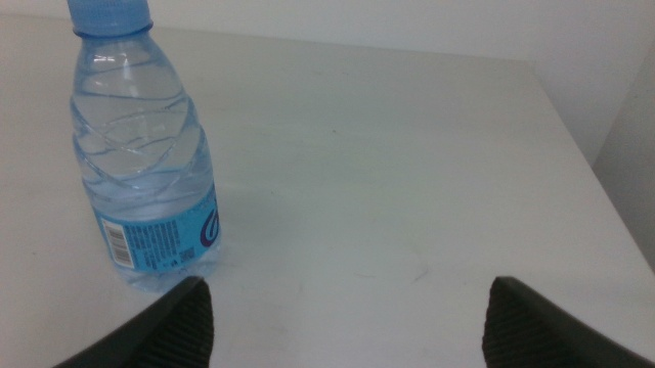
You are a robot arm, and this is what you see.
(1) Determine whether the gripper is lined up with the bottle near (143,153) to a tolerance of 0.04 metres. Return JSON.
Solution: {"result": false}
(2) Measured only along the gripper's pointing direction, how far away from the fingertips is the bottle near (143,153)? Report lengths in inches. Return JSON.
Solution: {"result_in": 4.3}
